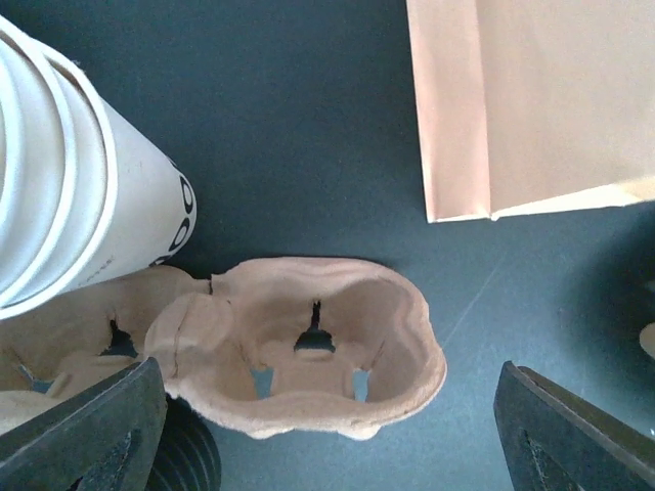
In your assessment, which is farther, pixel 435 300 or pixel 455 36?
pixel 435 300

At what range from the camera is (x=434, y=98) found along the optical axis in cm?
20.6

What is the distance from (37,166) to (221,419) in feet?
0.307

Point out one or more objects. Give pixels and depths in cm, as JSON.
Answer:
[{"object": "brown pulp tray", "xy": [306, 349], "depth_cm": 22.0}]

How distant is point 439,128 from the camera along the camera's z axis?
20.3 cm

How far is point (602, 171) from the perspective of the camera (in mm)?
94

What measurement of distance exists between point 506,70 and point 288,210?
12.9 cm

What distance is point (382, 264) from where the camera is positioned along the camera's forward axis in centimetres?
22.4

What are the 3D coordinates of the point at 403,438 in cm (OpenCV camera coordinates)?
(4.2, 10.6, 22.4)

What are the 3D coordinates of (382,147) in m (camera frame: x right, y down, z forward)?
(0.030, -0.056, 0.224)

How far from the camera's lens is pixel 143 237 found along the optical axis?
15.4 centimetres

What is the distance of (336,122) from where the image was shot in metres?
0.225

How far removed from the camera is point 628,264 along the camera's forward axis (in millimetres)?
222

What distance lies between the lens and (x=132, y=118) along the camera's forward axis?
22.7cm

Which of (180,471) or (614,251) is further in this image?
(614,251)

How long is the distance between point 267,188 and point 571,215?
0.170m

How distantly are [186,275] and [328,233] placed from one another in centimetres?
7.9

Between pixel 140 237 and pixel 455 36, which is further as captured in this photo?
pixel 455 36
